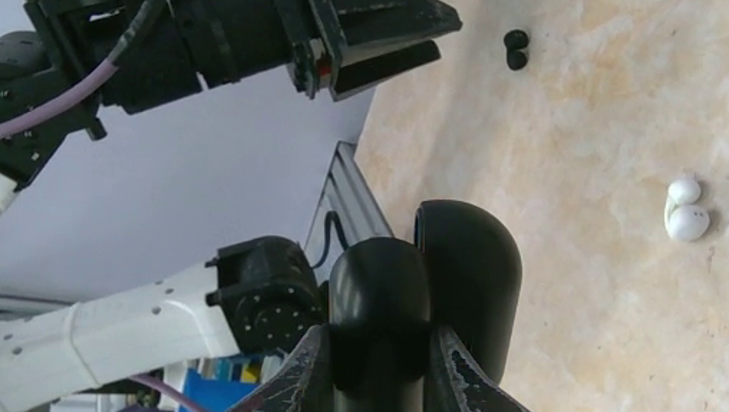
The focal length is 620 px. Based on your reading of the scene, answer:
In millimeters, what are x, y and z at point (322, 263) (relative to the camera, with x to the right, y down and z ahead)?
(-51, 72, 770)

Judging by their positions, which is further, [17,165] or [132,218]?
[132,218]

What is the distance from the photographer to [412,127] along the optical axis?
0.585 meters

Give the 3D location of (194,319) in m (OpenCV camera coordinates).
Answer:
(-0.123, 0.083, 0.455)

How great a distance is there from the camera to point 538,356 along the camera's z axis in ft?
1.146

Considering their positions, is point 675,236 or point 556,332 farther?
point 556,332

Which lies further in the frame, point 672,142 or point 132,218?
point 132,218

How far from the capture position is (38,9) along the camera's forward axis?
0.338 metres

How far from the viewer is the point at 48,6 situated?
33.7cm

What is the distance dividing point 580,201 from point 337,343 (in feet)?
0.800

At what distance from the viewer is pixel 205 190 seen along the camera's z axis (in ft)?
2.534

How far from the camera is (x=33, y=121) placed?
0.351 metres

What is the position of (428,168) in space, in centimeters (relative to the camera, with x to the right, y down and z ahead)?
(5.6, -3.1, 53.8)

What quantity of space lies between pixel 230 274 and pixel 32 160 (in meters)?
0.160

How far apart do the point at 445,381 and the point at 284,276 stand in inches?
14.28

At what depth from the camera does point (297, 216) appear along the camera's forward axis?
819 mm

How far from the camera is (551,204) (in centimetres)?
36.6

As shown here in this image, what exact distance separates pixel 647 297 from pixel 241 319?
285 millimetres

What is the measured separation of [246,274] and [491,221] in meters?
0.351

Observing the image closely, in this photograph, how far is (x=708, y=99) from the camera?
27.1 centimetres

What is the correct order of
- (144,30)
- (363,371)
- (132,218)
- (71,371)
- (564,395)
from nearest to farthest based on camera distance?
(363,371) → (564,395) → (144,30) → (71,371) → (132,218)

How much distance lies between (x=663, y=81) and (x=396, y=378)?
237 millimetres

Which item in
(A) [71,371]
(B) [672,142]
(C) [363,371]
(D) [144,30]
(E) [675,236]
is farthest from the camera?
(A) [71,371]
